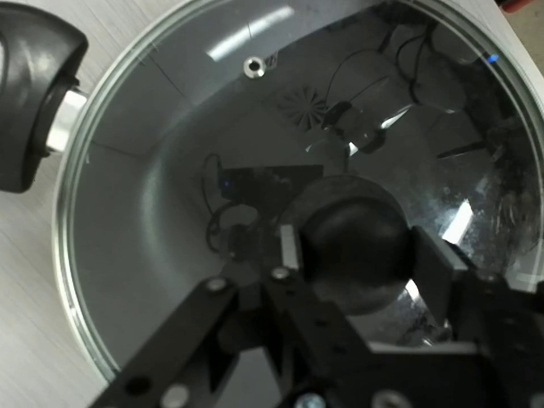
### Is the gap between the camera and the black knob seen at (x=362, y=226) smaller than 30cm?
yes

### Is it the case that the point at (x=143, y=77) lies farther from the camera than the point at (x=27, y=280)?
no

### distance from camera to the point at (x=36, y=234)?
29.1cm

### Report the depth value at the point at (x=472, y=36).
19.9cm

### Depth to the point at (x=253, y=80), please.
20.1cm

